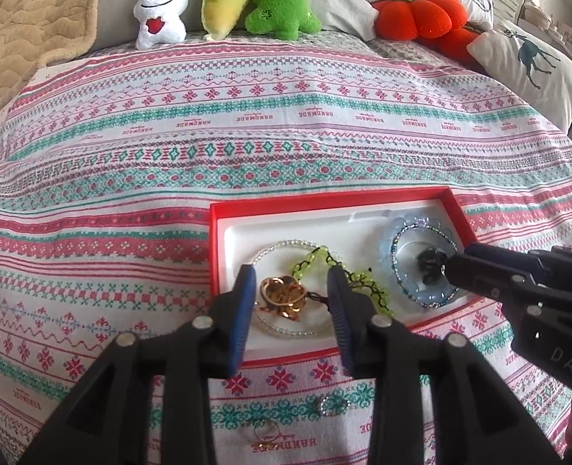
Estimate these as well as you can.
please estimate depth for the red box at [449, 196]
(Unit: inches) -> Around 6.8 inches
How much further from the camera does the surface at [161, 100] appear to be than the surface at [253, 379]? (Unit: inches) -> Around 4.7 inches
Is the bedspread at [301, 133] less than 20 inches from the camera? -> Yes
is the surface at [141, 240] behind the surface at [209, 24] depth-wise -> No
Say the depth of the surface at [191, 150]. (Unit: inches) -> Around 8.7 inches
When you look at this photo, can you tell me which of the two, the surface at [326, 243] or the surface at [383, 6], is positioned farther away from the camera that took it? -> The surface at [383, 6]
